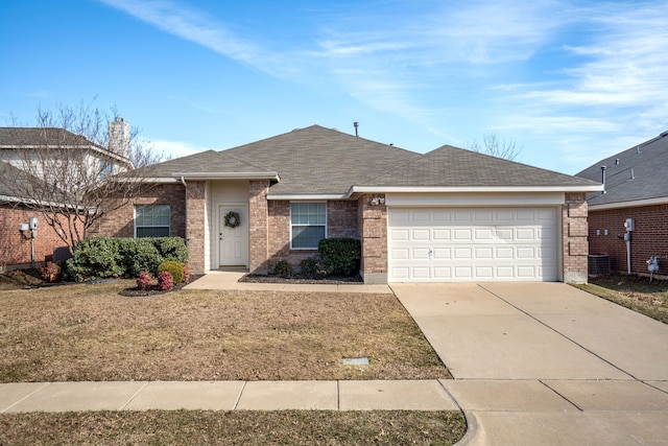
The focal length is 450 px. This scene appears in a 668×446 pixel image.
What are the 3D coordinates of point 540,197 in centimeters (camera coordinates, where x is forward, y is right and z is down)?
(1262, 583, -71)

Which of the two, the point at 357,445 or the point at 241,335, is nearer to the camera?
the point at 357,445

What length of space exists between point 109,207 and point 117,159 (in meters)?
1.99

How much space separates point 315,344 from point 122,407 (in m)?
3.00

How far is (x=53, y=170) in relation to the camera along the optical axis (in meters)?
13.7

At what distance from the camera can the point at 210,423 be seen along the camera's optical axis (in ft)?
14.1

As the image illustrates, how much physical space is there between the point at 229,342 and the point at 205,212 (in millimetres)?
8269

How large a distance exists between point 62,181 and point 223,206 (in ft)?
16.1

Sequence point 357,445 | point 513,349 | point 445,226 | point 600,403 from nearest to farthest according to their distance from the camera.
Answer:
point 357,445 → point 600,403 → point 513,349 → point 445,226

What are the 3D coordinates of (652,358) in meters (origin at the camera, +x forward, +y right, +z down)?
(6.50, 4.64, 1.97)

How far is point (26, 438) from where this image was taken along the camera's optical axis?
4.03 metres

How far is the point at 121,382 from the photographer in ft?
17.9

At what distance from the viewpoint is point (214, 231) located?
15.5 m

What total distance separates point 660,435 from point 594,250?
15.3 metres

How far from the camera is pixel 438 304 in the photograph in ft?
32.8

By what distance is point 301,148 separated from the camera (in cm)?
1856

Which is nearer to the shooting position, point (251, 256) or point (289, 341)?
point (289, 341)

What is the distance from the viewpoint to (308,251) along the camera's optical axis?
49.4 feet

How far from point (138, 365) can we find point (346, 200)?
9885 millimetres

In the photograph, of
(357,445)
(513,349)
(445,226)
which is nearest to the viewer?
(357,445)

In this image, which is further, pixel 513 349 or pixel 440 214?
pixel 440 214

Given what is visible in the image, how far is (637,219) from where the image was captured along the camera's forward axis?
14.7m

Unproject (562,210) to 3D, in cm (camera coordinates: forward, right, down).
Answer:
(1263, 646, -35)
